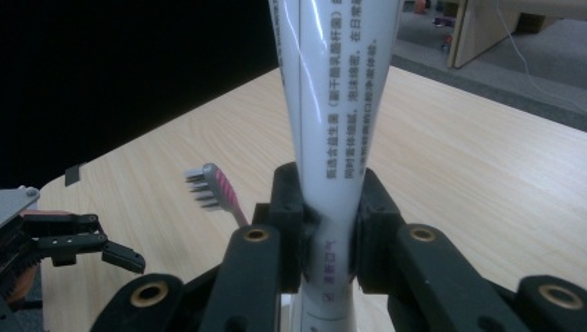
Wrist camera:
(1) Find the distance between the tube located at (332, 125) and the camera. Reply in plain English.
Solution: It's 66 millimetres away.
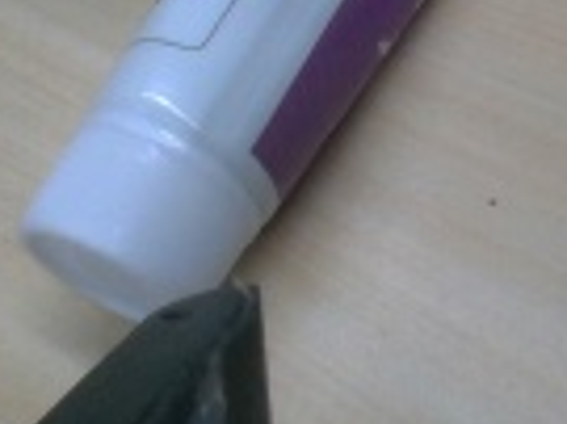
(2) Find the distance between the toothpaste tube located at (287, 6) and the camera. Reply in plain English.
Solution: It's 142 millimetres away.
